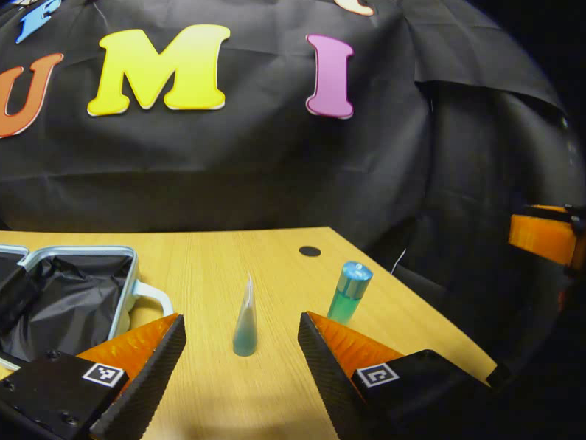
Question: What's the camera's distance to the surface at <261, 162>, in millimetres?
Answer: 562 millimetres.

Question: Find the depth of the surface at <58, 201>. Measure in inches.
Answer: 14.8 inches.

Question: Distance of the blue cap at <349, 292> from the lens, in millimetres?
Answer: 237 millimetres.

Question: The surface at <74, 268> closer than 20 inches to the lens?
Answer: Yep.

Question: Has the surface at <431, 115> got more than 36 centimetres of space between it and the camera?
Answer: Yep.

